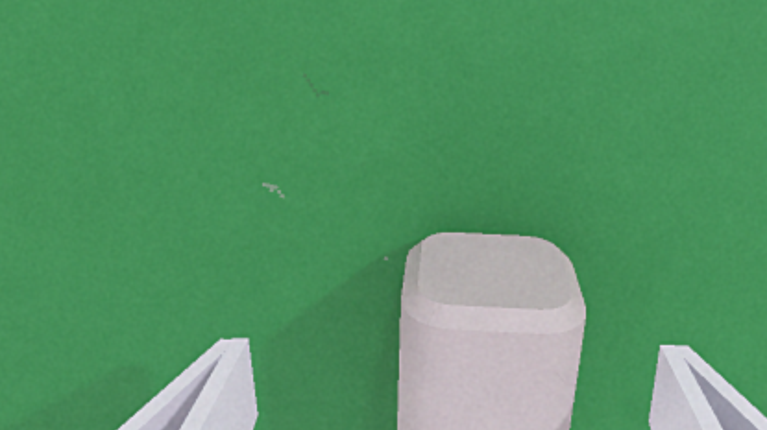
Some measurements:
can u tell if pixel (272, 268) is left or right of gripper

left

